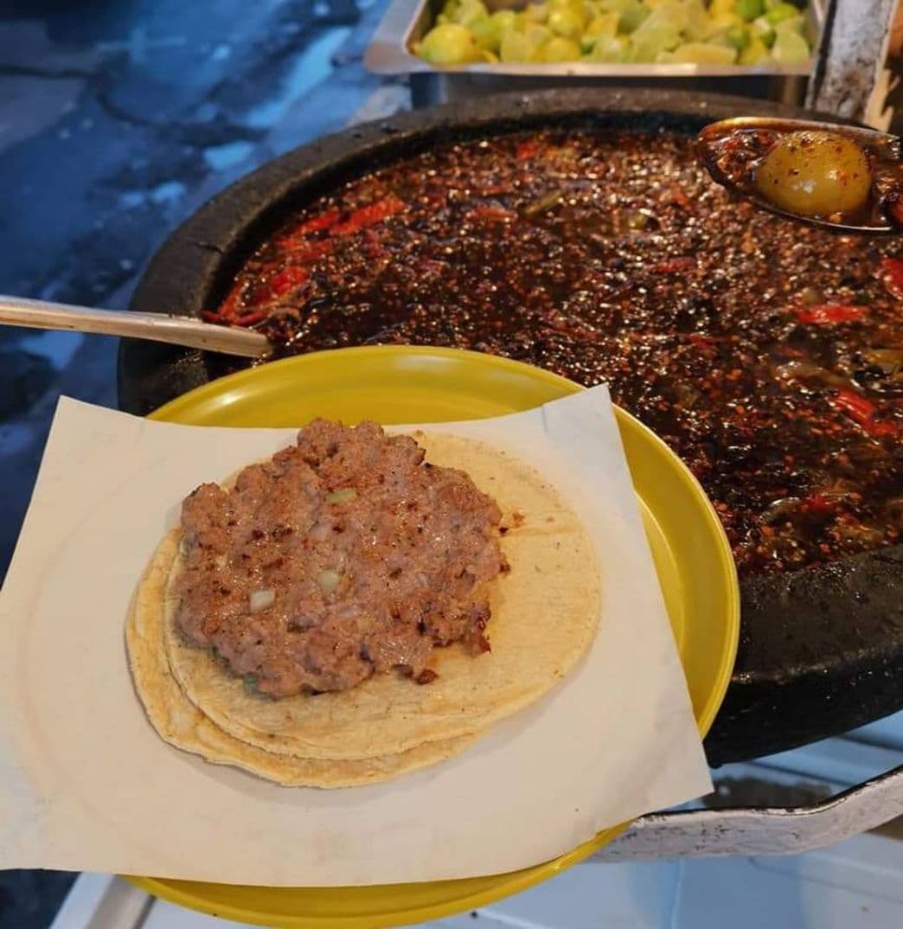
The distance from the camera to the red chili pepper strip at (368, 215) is 65 cm.
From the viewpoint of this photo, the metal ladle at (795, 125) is 58 cm away.
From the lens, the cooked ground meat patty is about 43 cm away.
